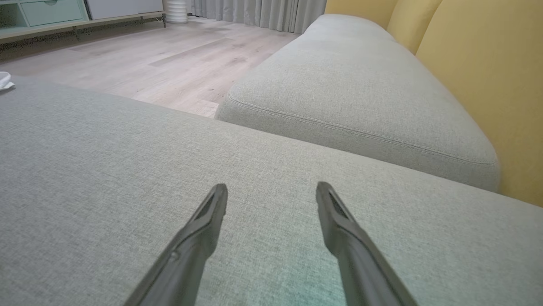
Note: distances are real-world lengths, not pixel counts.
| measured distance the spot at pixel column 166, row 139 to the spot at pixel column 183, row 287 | 19.0 centimetres |
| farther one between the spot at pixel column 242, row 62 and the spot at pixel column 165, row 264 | The spot at pixel column 242, row 62 |
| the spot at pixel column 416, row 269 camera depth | 13.4 centimetres |
